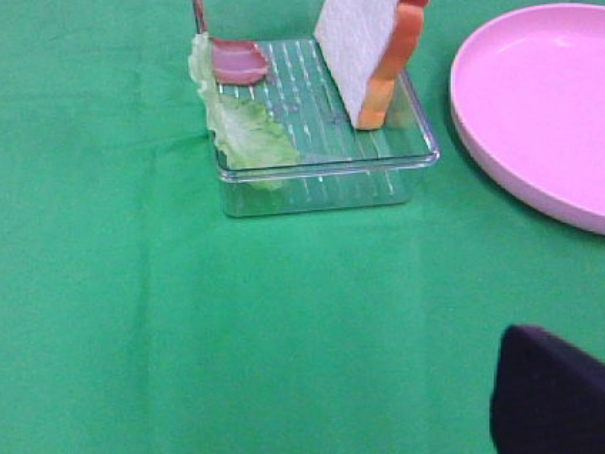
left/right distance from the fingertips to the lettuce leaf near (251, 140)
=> right by 3.2 centimeters
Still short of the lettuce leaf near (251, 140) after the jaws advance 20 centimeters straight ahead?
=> yes
